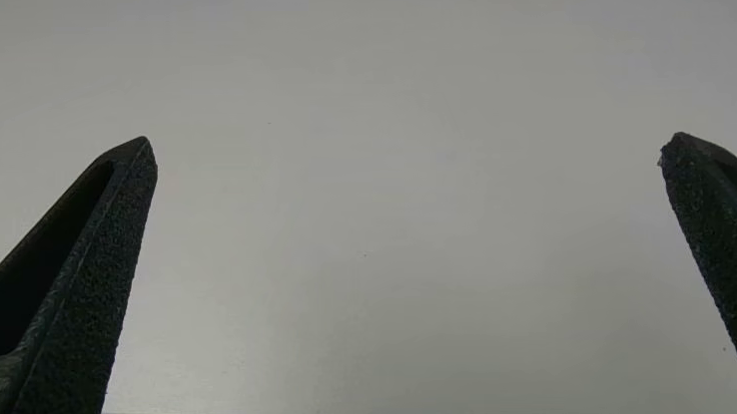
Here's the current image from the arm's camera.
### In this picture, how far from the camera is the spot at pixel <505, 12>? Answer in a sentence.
The spot at pixel <505, 12> is at a depth of 40.7 centimetres.

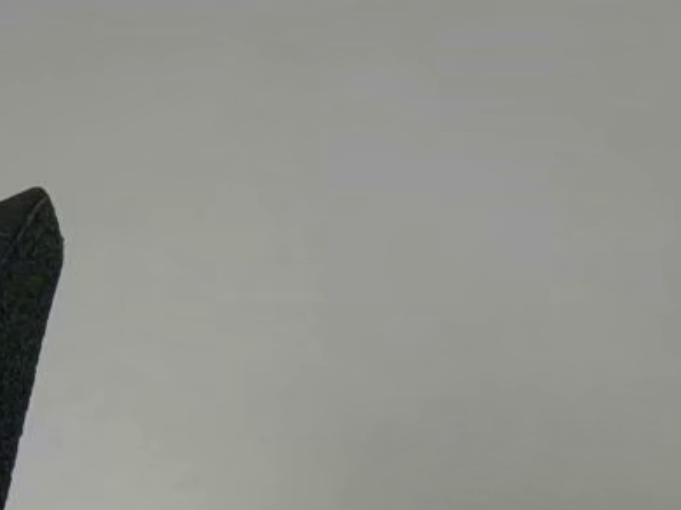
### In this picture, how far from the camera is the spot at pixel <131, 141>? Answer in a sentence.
The spot at pixel <131, 141> is at a depth of 38.9 centimetres.

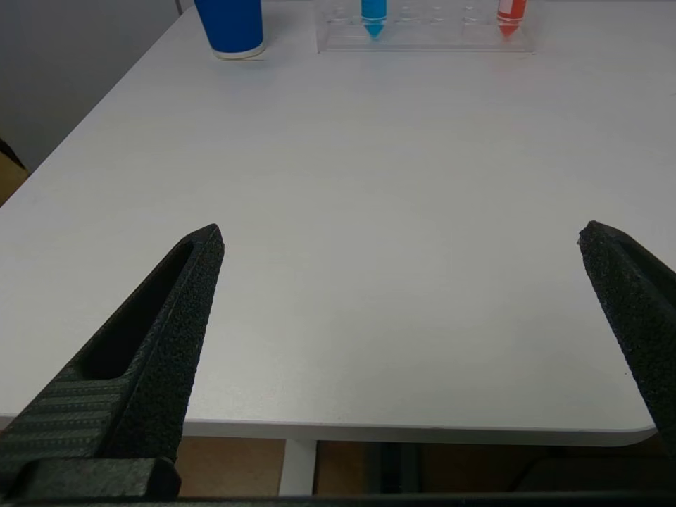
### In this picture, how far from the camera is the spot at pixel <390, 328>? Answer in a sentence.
The spot at pixel <390, 328> is at a depth of 28.0 centimetres.

